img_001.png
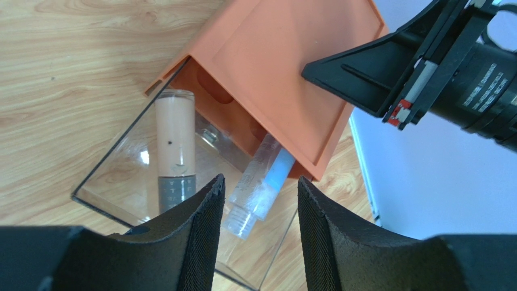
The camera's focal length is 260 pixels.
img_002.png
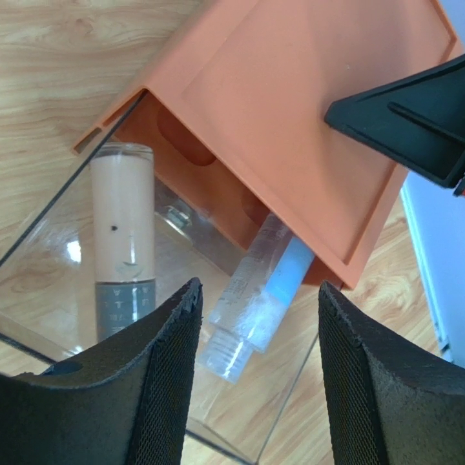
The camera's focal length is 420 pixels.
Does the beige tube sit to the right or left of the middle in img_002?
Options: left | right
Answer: left
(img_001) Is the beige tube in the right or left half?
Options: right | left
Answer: left
